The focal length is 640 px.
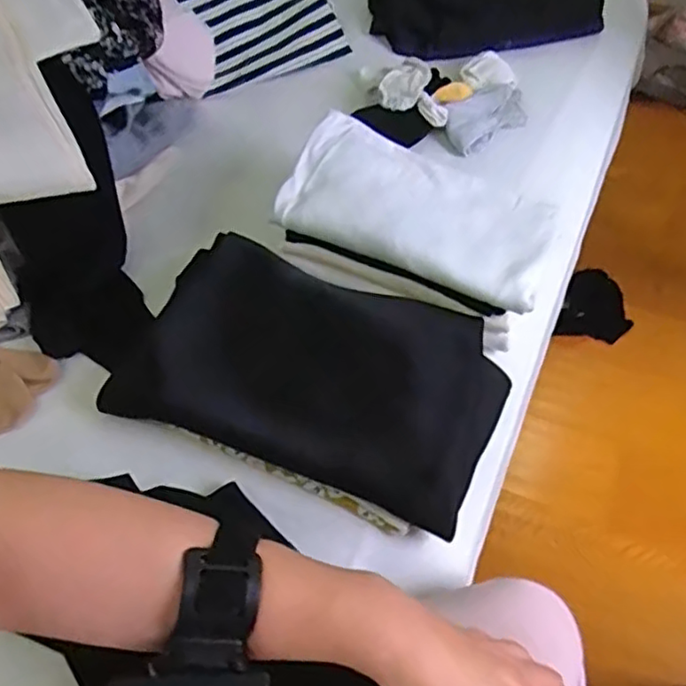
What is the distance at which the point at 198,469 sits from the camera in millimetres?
546

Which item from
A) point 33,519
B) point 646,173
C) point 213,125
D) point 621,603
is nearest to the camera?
point 33,519

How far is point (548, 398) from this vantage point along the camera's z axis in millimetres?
1080

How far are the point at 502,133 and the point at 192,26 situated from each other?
423mm

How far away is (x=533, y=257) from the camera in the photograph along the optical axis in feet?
1.918

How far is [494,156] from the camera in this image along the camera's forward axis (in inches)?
30.76

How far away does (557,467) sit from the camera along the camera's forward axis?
1.033m

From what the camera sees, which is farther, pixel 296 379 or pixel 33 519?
pixel 296 379

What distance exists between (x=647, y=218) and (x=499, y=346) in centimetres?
98.2

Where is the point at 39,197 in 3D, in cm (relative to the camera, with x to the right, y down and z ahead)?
(-27.3, -13.1, 57.4)

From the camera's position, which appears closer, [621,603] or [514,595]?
[514,595]

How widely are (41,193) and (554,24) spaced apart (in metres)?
0.755

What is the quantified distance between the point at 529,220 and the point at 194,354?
346 mm

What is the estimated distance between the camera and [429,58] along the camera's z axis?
0.903 metres

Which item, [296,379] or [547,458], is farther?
[547,458]

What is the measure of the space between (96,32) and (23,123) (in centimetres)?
11.2

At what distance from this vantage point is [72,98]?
58.5cm

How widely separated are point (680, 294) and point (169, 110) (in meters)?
1.036

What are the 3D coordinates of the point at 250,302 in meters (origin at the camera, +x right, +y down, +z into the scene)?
(-0.089, -0.039, 0.611)

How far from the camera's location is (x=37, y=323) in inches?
25.83

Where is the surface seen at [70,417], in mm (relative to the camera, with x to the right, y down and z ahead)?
(-252, 69, 592)

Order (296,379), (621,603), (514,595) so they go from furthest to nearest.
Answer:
1. (621,603)
2. (296,379)
3. (514,595)

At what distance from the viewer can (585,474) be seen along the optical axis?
102.9cm
